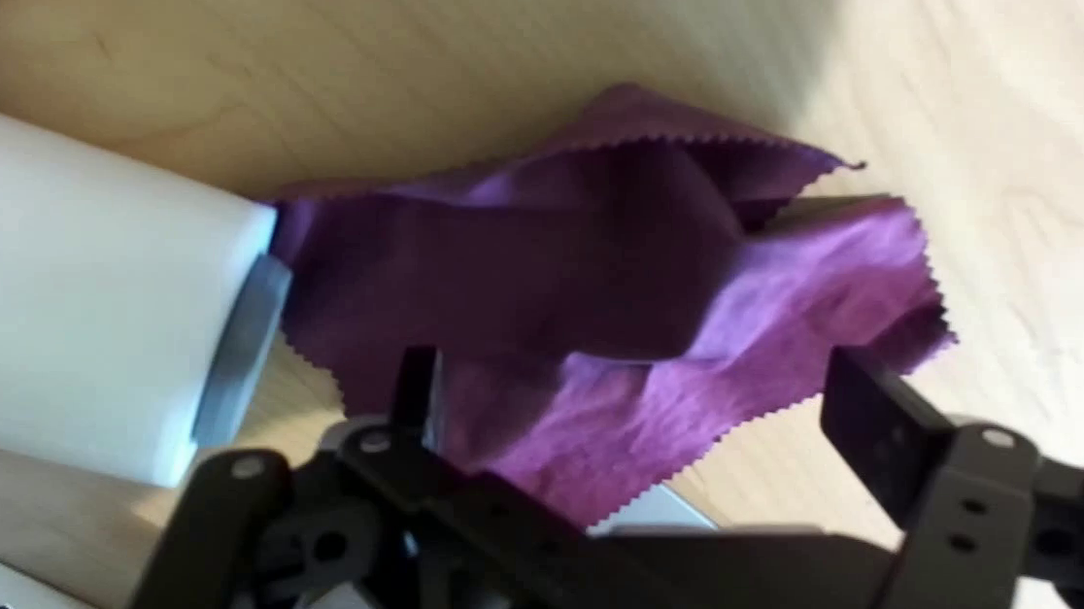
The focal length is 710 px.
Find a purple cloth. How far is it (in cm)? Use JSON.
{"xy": [636, 321], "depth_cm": 18.2}
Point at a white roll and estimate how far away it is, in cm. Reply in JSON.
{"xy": [66, 255], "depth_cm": 13.1}
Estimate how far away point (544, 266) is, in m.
0.182
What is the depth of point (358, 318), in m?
0.185
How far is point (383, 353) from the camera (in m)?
0.191
